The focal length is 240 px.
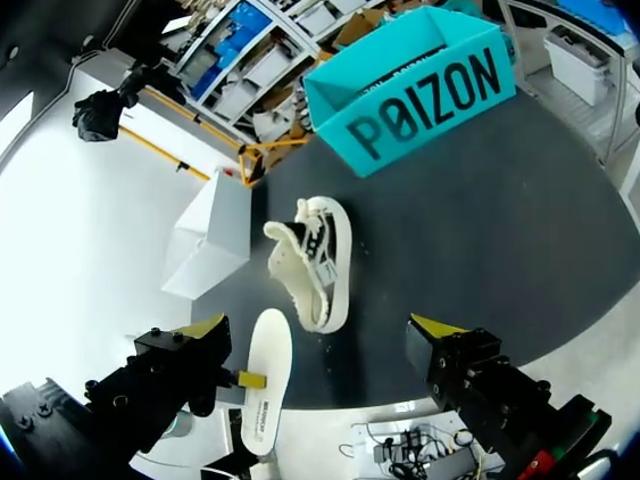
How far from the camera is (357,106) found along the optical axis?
337 millimetres

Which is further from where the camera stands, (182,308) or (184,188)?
(184,188)

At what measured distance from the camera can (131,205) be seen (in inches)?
57.38

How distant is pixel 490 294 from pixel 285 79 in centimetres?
268.6

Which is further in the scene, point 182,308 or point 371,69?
point 182,308

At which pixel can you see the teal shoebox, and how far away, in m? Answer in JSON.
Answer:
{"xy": [421, 96], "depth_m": 0.318}

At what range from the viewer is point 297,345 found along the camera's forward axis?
0.43 meters

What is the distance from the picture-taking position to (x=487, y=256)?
0.27 m

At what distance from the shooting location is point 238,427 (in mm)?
1286

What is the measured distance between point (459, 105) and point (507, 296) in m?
0.33

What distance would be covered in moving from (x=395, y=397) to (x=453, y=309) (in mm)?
150

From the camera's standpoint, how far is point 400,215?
15.39 inches

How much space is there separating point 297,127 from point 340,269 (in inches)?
84.67

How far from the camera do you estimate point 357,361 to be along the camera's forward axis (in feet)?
1.12

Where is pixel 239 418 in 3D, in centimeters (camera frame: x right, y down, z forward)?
(-58.9, 130.6, 133.4)

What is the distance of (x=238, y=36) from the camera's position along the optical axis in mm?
1436

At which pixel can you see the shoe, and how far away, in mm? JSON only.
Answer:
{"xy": [316, 262], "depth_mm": 372}

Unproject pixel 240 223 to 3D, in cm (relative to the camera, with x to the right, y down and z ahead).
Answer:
(-23.4, -4.8, 68.1)
